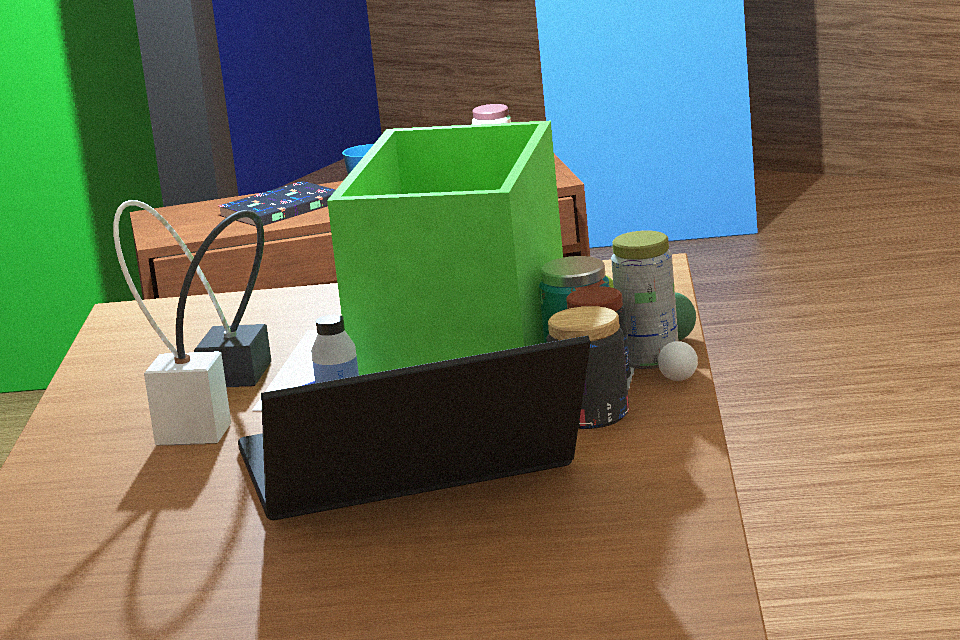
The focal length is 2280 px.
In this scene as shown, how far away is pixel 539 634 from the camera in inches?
76.06

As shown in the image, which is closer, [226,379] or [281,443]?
[281,443]

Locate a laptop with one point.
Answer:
(417, 428)

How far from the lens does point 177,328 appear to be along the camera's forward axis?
2392 mm

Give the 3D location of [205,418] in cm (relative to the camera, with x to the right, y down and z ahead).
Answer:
(-29.0, 10.4, 241.5)

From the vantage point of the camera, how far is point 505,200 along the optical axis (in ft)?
7.969

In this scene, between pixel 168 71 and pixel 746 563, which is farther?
pixel 168 71

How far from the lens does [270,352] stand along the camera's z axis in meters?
2.649

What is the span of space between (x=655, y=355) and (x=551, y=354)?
15.68 inches

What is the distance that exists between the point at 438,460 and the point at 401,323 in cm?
32.3

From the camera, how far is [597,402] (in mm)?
2346

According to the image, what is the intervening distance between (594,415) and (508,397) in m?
0.218

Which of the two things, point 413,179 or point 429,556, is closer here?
point 429,556

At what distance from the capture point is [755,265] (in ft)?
17.212

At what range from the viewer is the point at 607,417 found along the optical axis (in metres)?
2.355

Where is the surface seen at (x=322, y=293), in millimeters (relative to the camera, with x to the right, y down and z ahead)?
(-199, -33, 2884)

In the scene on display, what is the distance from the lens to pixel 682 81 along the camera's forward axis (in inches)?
210.69

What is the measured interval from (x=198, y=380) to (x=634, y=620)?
2.159 feet
